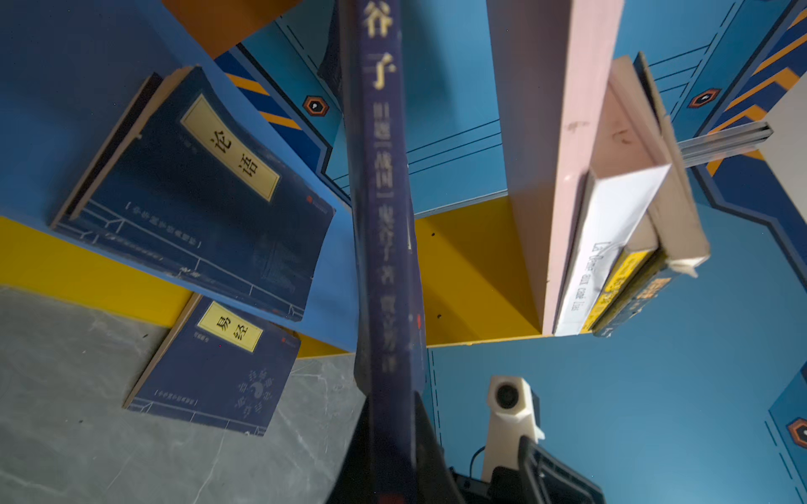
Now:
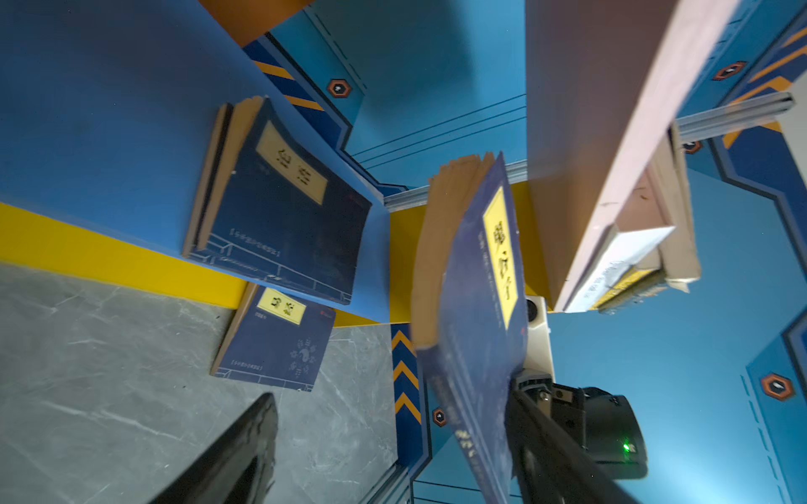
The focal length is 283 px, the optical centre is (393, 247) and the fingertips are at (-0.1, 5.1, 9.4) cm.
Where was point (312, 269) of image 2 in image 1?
[249, 272]
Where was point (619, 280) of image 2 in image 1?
[610, 276]
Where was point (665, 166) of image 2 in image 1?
[644, 107]
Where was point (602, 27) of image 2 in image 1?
out of view
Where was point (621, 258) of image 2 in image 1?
[607, 238]
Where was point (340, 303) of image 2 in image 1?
[289, 318]
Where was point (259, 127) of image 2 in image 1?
[186, 97]
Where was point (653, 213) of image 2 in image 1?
[639, 155]
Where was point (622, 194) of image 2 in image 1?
[592, 112]
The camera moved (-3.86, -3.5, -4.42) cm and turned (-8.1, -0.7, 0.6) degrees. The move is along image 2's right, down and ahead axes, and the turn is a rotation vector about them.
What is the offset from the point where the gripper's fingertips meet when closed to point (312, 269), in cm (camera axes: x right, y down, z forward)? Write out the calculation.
Match in image 1: (249, 272)
Lens distortion: small
With the camera's turn undone = (249, 272) rotated by (8.1, 0.7, -0.6) degrees = (254, 233)
Shift in x = 254 − 312 = -58 px
Pixels from centre = 254 − 393 = -139 px
Depth = (focal length × move right − pixels from centre × move ahead) / shift = (283 × (-3.86) − (-139) × (-4.42)) / (-58) = (-1092.38 − 614.38) / (-58) = -1706.76 / (-58) = 29.4 cm
Right of the camera = (x − centre x) × depth / focal length = (312 − 393) × 29.4 / 283 = -8.4 cm
Down from the camera = (y − centre y) × depth / focal length = (269 − 247) × 29.4 / 283 = 2.3 cm
From the fingertips = (right, down, depth) − fingertips = (-8.4, 2.3, 29.4) − (-0.1, 5.1, 9.4) = (-8.3, -2.8, 20.0) cm
Between the fingers? no
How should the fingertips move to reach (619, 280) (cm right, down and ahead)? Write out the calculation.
Match in image 1: (610, 276)
Lens distortion: small
With the camera's turn undone = (610, 276) rotated by (8.1, 0.7, -0.6) degrees = (615, 234)
Shift in y = 234 − 280 = -46 px
Pixels from centre = 234 − 247 = -13 px
Depth = (focal length × move down − pixels from centre × move ahead) / shift = (283 × (-3.5) − (-13) × (-4.42)) / (-46) = (-990.5 − 57.46) / (-46) = -1047.96 / (-46) = 22.8 cm
Right of the camera ≈ 18.3 cm
Down from the camera ≈ 2.5 cm
From the fingertips = (right, down, depth) − fingertips = (18.3, 2.5, 22.8) − (-0.1, 5.1, 9.4) = (18.4, -2.6, 13.4) cm
Between the fingers? no
